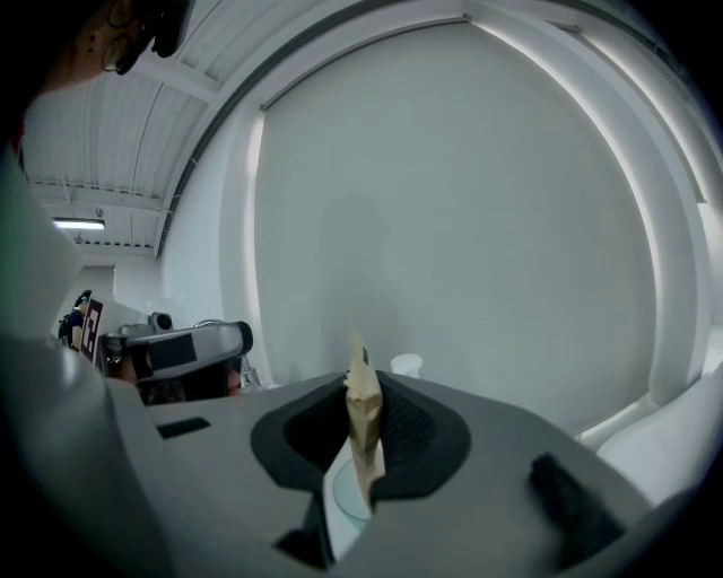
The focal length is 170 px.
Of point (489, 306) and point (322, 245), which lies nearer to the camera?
point (489, 306)
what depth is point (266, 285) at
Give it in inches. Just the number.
27.6
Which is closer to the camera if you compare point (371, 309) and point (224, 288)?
point (371, 309)
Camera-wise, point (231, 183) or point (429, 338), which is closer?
point (429, 338)
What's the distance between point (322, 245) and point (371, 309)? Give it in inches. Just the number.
11.0
